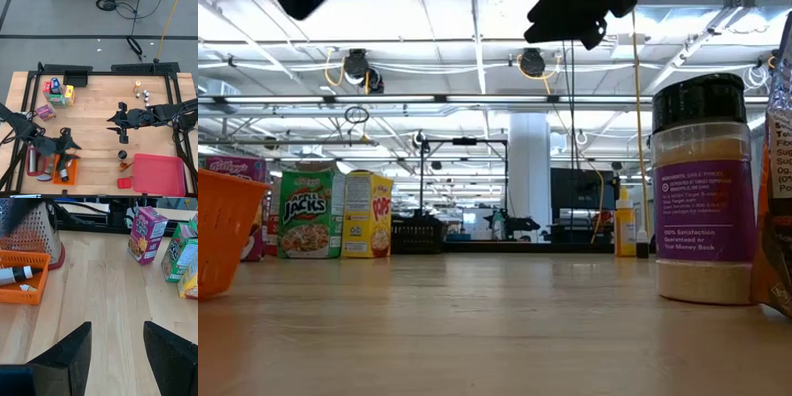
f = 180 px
How far forward until the jaws are level with the white label near (x=8, y=275)? In cm, please.
Answer:
approx. 27.3 cm
Relative to my fingertips, how far to the side is the white label near (x=8, y=275)? In cm, please.
Answer:
left 20.6 cm
